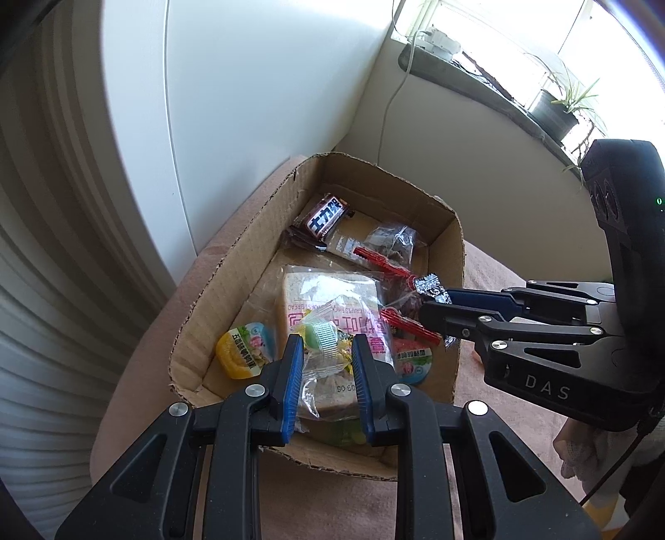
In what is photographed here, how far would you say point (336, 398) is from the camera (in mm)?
144

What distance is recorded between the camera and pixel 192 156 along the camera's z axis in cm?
14.7

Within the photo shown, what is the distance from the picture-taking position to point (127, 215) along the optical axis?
12.3 centimetres

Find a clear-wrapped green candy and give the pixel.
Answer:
(318, 334)

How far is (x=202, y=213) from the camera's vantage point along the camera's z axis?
0.199 metres

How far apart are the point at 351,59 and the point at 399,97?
244 mm

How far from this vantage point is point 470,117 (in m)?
0.483

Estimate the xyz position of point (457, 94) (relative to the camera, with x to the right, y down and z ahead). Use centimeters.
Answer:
(32.4, -44.9, 45.2)

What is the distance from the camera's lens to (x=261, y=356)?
16.5cm

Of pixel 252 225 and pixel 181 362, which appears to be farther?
pixel 252 225

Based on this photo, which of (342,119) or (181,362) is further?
(342,119)

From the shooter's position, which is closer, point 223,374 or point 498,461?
point 498,461

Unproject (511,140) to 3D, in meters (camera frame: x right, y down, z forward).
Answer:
(0.487, -0.359, 0.473)

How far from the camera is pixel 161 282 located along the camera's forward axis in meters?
0.187

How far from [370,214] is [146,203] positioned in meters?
0.238

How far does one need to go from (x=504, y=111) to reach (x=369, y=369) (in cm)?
71.0

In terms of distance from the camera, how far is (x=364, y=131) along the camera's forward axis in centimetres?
63.1

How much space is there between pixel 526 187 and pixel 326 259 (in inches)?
27.58
